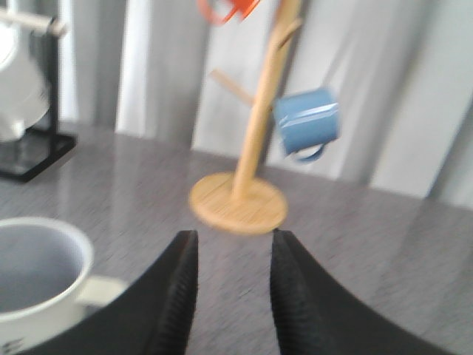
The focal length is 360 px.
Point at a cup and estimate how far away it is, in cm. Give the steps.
Position in the image: (306, 116)
Edge pixels: (280, 133), (338, 118)
Apparent size = √((338 - 280)² + (133 - 118)²) = 60 px
Physical size ≈ 7.2 cm
Distance from the camera = focal length · physical size / apparent size = 360 · 7.2 / 60 = 43.2 cm
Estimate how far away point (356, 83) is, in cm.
56.6
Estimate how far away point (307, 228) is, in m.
0.48
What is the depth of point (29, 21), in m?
0.42
